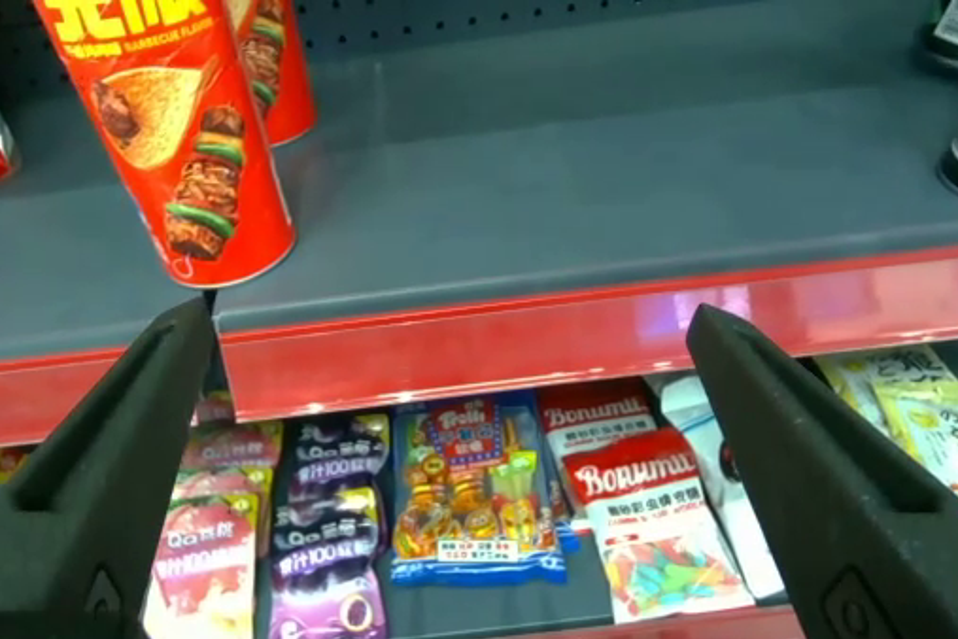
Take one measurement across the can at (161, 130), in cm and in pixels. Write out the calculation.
True size: about 5.8 cm
Edge pixels: (110, 155), (248, 89)
Apparent size = sqrt((248 - 110)^2 + (155 - 89)^2) = 153 px
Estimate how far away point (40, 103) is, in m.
0.450
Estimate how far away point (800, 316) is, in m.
0.251
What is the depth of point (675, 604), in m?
0.540
